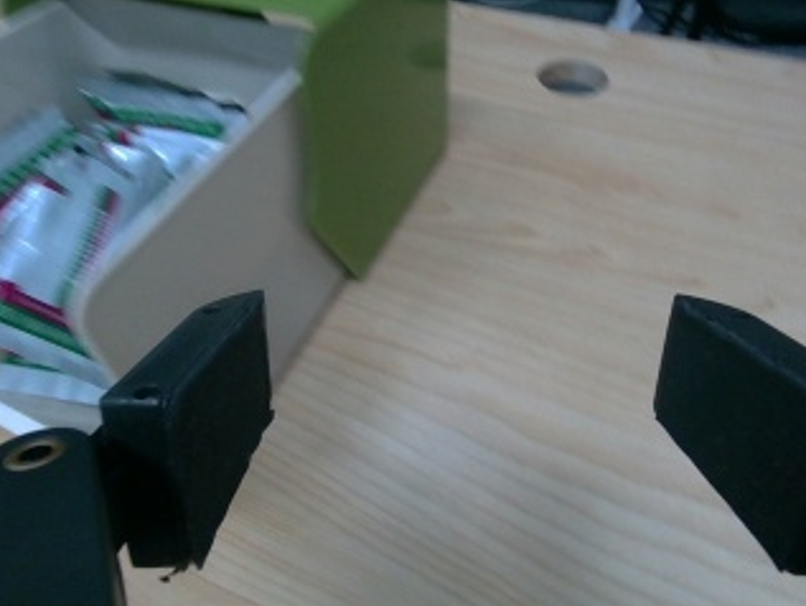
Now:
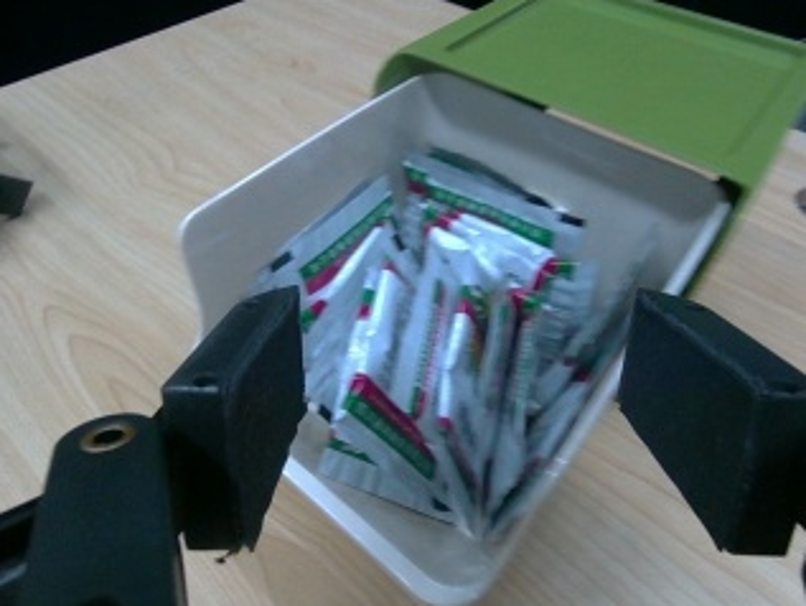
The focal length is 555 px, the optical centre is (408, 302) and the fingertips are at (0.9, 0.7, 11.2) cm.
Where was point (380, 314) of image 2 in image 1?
[33, 226]
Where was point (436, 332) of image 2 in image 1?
[100, 234]
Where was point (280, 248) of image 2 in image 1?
out of view
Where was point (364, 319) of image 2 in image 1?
[20, 236]
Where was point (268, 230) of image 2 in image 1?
out of view
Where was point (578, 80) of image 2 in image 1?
out of view
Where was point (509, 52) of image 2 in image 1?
out of view
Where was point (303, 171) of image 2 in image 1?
out of view
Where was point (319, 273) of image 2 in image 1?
out of view
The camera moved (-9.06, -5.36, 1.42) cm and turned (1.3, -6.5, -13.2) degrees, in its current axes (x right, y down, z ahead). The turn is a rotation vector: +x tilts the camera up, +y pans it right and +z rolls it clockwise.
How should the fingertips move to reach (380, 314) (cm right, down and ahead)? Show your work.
Match in image 1: (33, 226)
Lens distortion: small
Without the rotation = (33, 226) rotated by (-1.3, 6.5, 13.2) degrees = (143, 172)
Disparity in x = 143 - 380 = -237 px
Pixels from centre = 143 - 408 = -265 px
Depth = (focal length × move right - pixels from centre × move ahead) / disparity = (555 × (-9.06) - (-265) × 1.42) / (-237) = (-5028.3 - (-376.3)) / (-237) = -4652 / (-237) = 19.6 cm
Right of the camera = (x - centre x) × depth / focal length = (380 - 408) × 19.6 / 555 = -1.0 cm
Down from the camera = (y - centre y) × depth / focal length = (314 - 302) × 19.6 / 555 = 0.4 cm
Offset = (right, down, depth) - fingertips = (-1.0, 0.4, 19.6) - (0.9, 0.7, 11.2) = (-1.9, -0.3, 8.4) cm
Between the fingers? no
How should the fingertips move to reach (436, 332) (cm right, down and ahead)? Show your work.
Match in image 1: (100, 234)
Lens distortion: small
Without the rotation = (100, 234) rotated by (-1.3, 6.5, 13.2) degrees = (199, 192)
Disparity in x = 199 - 436 = -237 px
Pixels from centre = 199 - 408 = -209 px
Depth = (focal length × move right - pixels from centre × move ahead) / disparity = (555 × (-9.06) - (-209) × 1.42) / (-237) = (-5028.3 - (-296.78)) / (-237) = -4731.52 / (-237) = 20.0 cm
Right of the camera = (x - centre x) × depth / focal length = (436 - 408) × 20.0 / 555 = 1.0 cm
Down from the camera = (y - centre y) × depth / focal length = (332 - 302) × 20.0 / 555 = 1.1 cm
Offset = (right, down, depth) - fingertips = (1.0, 1.1, 20.0) - (0.9, 0.7, 11.2) = (0.1, 0.4, 8.8) cm
Between the fingers? no
